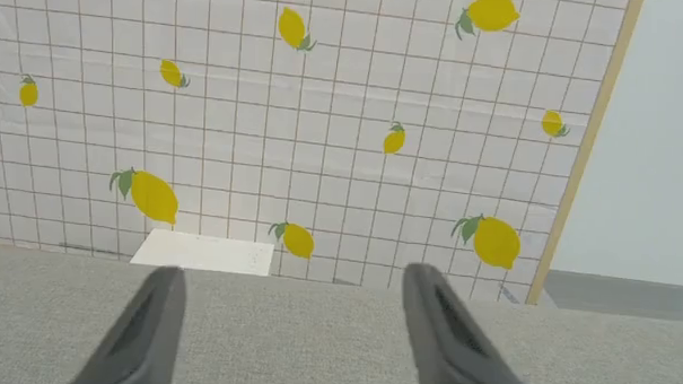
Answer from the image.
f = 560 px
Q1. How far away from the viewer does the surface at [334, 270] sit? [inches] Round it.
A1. It's 38 inches away.

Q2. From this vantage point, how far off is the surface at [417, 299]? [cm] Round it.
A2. The depth is 10 centimetres.

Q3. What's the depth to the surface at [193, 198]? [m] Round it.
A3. It's about 0.93 metres away.

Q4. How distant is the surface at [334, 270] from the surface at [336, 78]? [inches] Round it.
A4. Around 13 inches, point to point.

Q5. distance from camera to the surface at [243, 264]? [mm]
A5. Roughly 879 millimetres.

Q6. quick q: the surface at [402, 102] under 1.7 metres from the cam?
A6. yes

